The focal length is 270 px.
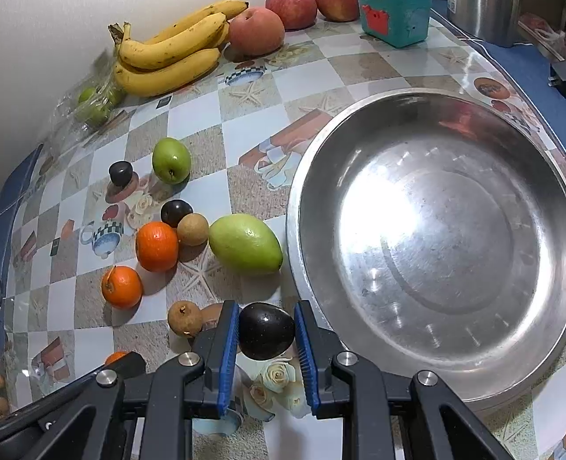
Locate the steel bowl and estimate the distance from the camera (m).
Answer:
[437, 245], 0.170 m

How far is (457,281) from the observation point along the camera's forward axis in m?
0.157

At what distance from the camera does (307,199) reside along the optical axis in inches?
6.85

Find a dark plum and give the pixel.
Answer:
(266, 332)

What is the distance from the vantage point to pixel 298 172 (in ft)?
0.584

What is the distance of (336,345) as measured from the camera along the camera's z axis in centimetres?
8.9

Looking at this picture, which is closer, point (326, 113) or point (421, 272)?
point (421, 272)

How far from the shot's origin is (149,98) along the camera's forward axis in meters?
0.330

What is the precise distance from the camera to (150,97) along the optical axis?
0.332 meters

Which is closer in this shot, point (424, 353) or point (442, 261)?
point (424, 353)

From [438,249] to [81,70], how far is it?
24.17 inches

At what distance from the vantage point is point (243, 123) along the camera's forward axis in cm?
25.4

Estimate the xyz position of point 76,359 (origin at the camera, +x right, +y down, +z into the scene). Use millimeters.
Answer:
(-211, 133, 194)

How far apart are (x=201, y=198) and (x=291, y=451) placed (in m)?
0.214

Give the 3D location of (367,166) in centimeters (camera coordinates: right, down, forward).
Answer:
(6.7, -5.0, 20.3)

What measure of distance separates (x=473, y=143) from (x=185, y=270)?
0.271 meters

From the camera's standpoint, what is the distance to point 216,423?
15.1cm

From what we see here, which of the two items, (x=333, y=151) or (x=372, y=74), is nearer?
(x=333, y=151)

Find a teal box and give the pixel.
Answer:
(395, 13)

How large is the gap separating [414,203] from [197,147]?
20.7 centimetres
